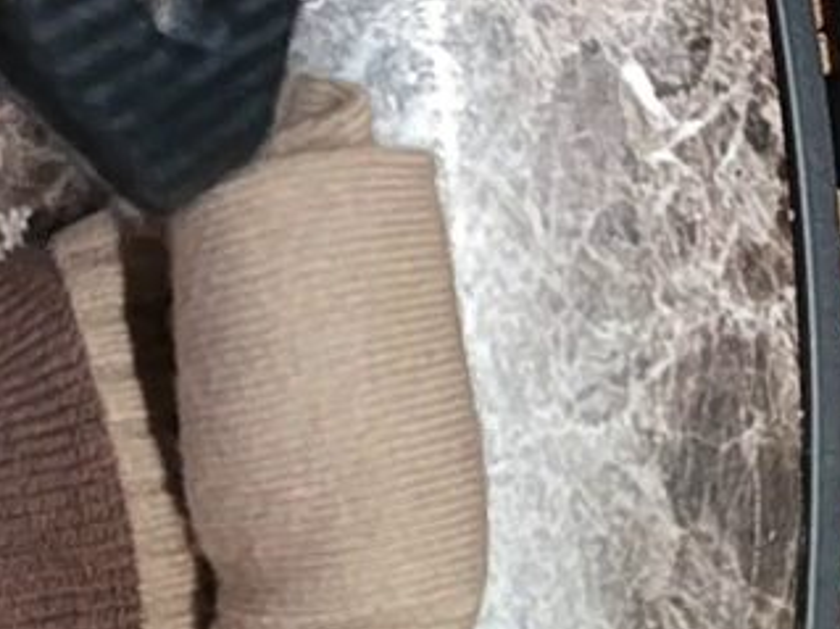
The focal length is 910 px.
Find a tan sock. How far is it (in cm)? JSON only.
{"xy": [327, 414], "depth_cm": 8.1}
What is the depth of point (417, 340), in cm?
8.5
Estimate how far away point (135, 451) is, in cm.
9.0
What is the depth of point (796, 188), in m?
0.130
